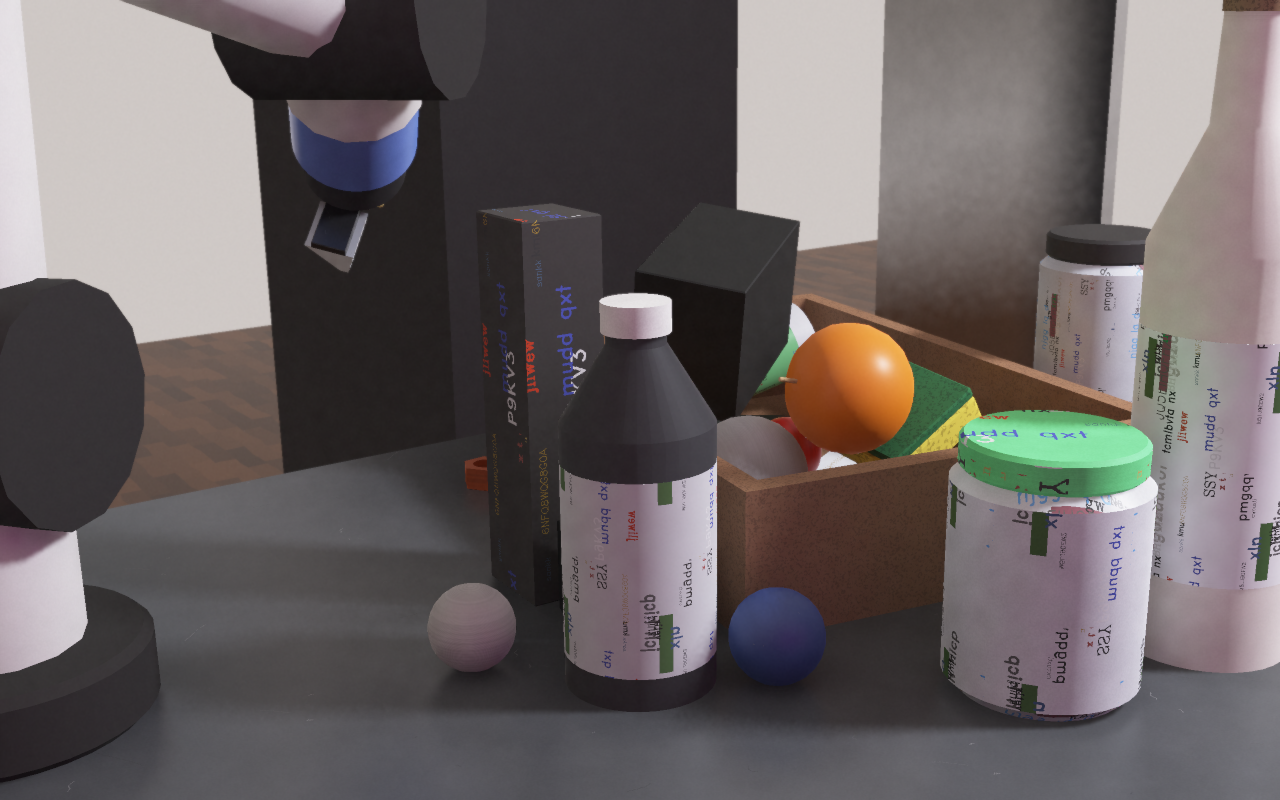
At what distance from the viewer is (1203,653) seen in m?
0.64

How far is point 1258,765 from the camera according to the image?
1.860 ft

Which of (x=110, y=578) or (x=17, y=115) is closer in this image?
(x=17, y=115)

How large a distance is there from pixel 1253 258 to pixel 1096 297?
264 millimetres

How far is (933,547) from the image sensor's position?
0.71 meters

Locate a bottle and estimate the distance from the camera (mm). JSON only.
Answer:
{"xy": [638, 520], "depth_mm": 592}

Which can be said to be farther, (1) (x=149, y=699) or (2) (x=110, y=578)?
(2) (x=110, y=578)

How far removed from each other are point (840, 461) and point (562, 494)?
0.36m

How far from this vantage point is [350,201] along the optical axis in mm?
847

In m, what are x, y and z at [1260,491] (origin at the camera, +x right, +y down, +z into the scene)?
(0.266, 0.039, 0.621)

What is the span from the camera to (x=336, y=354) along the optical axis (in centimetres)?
223.7

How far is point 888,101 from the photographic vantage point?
2898mm

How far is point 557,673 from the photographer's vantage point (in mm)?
652

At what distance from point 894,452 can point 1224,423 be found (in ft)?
0.66

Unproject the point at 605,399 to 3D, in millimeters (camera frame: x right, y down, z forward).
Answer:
(-14, 0, 592)

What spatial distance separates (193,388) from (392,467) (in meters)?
3.78

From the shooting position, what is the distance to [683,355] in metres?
0.86

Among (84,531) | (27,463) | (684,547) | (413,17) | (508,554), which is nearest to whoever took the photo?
(27,463)
